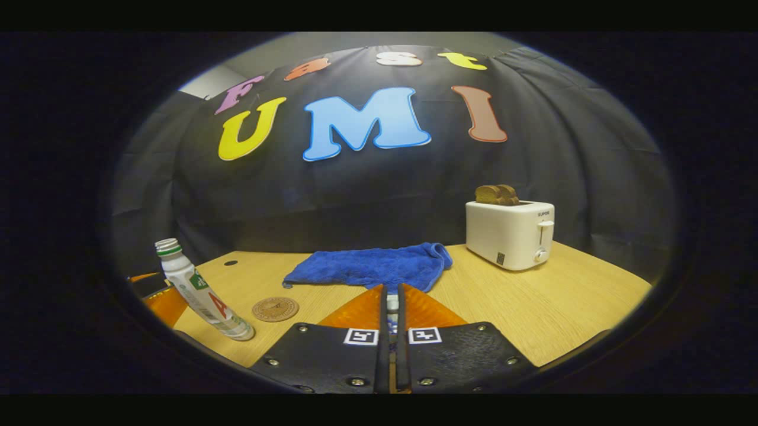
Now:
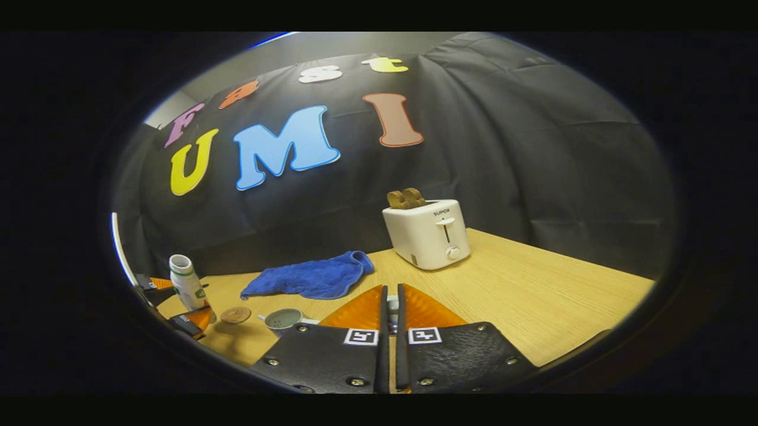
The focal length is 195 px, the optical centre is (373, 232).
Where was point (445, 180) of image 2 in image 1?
[521, 183]
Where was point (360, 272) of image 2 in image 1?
[441, 267]
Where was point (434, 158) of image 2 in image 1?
[514, 159]
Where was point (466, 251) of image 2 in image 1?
[548, 255]
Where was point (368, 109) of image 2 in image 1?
[457, 100]
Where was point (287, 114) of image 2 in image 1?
[370, 91]
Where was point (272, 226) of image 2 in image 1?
[338, 205]
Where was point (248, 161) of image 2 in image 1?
[321, 132]
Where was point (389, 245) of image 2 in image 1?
[462, 240]
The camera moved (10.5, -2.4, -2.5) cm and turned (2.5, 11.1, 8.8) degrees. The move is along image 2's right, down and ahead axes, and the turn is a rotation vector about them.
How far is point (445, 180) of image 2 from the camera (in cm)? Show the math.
Match in image 1: (521, 183)
Lens distortion: too large to triangulate
Depth by eye ≈ 55.4 cm
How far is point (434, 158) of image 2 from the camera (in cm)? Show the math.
Match in image 1: (514, 159)
Lens distortion: too large to triangulate
Depth by eye ≈ 53.4 cm
